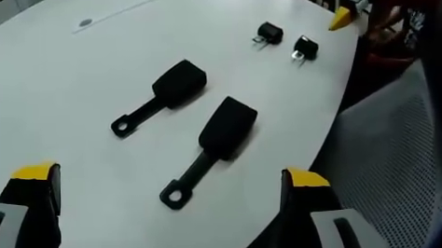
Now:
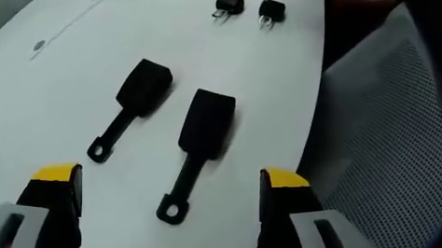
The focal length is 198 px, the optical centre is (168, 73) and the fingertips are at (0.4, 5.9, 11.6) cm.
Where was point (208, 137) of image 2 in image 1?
[226, 140]
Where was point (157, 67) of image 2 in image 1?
[195, 69]
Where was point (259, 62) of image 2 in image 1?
[285, 90]
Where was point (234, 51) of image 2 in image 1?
[265, 75]
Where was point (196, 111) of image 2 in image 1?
[220, 114]
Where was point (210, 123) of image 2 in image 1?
[230, 128]
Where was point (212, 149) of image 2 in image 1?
[226, 151]
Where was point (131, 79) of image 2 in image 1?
[170, 74]
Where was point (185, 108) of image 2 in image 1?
[211, 110]
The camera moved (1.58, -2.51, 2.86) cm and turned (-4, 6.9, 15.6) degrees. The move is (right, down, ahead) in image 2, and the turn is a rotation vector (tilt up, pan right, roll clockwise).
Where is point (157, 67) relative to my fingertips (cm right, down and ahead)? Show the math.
Match in image 1: (195, 69)
Lens distortion: small
Corrected for the turn = (195, 69) rotated by (4, -6.9, -15.6) degrees = (167, 51)
Disparity in y = 51 - 67 = -16 px
Pixels from centre = 51 - 73 = -22 px
Depth = (focal length * move down - pixels from centre * move ahead) / disparity = (198 * (-2.51) - (-22) * 2.86) / (-16) = (-496.98 - (-62.92)) / (-16) = -434.06 / (-16) = 27.1 cm
Right of the camera = (x - centre x) * depth / focal length = (157 - 168) * 27.1 / 198 = -1.5 cm
Down from the camera = (y - centre y) * depth / focal length = (67 - 73) * 27.1 / 198 = -0.8 cm
Offset = (right, down, depth) - fingertips = (-1.5, -0.8, 27.1) - (0.4, 5.9, 11.6) = (-1.9, -6.7, 15.5) cm
Would the fingertips close on that exact spot? no
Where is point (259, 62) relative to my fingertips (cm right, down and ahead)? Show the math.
Match in image 1: (285, 90)
Lens distortion: too large to triangulate
Depth: about 27.8 cm
Right of the camera: about 13.9 cm
Down from the camera: about -1.6 cm
Offset = (right, down, depth) - fingertips = (13.9, -1.6, 27.8) - (0.4, 5.9, 11.6) = (13.5, -7.5, 16.2) cm
Would the fingertips close on that exact spot? no
